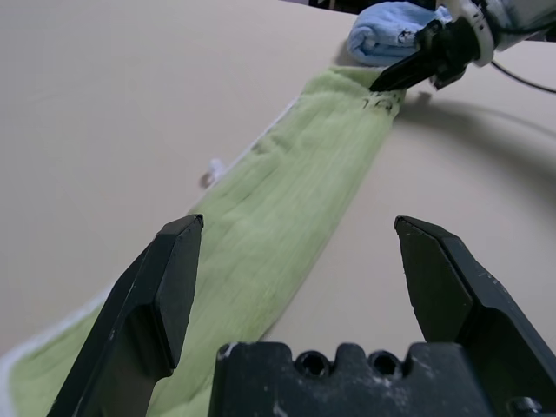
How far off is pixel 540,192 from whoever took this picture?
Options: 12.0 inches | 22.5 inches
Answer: 12.0 inches
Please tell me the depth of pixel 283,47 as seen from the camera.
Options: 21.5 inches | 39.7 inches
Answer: 21.5 inches
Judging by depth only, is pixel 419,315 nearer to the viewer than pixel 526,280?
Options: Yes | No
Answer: Yes
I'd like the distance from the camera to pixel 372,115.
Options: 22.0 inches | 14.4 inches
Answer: 14.4 inches
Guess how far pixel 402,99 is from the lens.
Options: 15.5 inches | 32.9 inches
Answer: 15.5 inches
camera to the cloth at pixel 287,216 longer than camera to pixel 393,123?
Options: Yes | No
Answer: No
